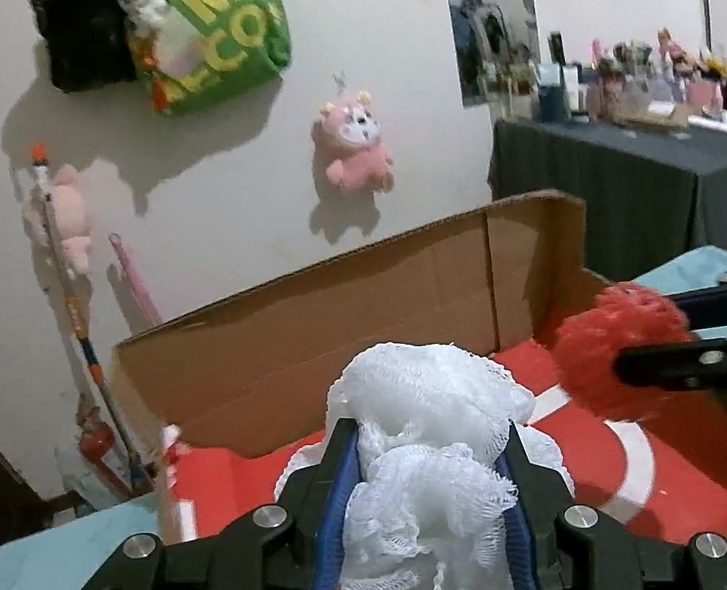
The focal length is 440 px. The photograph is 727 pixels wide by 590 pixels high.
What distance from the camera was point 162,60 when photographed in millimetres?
724

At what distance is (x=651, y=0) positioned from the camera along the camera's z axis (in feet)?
3.705

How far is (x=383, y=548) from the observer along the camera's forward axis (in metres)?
0.085

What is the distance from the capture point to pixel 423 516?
87 mm

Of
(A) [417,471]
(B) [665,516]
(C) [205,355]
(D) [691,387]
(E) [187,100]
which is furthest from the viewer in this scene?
(E) [187,100]

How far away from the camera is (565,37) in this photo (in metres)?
1.119

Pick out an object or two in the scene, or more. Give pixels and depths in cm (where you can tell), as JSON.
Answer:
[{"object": "box", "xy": [355, 321], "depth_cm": 32.1}, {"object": "table", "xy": [31, 586]}]

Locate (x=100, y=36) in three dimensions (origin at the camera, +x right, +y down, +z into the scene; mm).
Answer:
(-528, -501, 643)

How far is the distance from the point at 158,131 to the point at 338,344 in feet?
2.837

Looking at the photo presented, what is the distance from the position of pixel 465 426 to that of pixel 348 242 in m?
1.118

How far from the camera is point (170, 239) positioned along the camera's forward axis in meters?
1.030

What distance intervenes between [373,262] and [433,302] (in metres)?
0.062

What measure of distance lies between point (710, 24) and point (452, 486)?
222.0 centimetres

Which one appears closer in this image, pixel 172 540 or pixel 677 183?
pixel 172 540

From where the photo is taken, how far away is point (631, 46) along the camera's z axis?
106.2 cm

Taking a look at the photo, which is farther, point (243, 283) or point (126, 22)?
point (243, 283)

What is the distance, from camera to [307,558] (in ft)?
0.213

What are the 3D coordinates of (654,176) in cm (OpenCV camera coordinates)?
(55.3, -24.0, 70.5)
